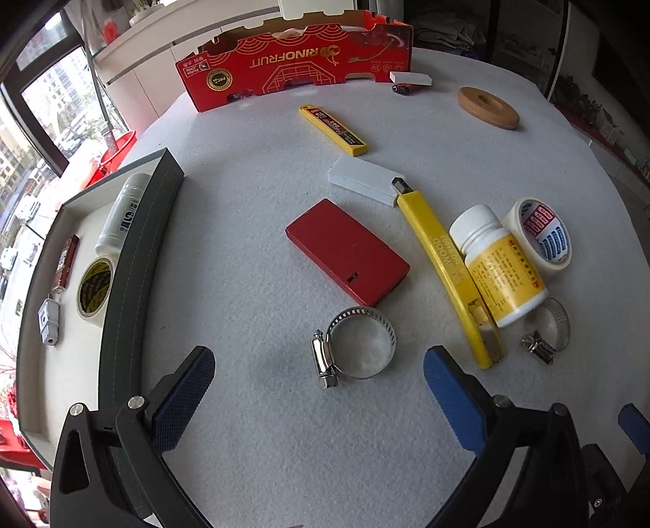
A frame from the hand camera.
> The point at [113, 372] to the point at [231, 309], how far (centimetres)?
8.5 centimetres
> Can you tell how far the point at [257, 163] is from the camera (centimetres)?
18.7 centimetres
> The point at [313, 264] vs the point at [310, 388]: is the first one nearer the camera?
no
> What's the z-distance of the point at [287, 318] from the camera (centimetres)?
13.1 centimetres
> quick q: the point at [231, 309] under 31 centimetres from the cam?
yes
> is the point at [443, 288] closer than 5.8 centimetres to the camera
no
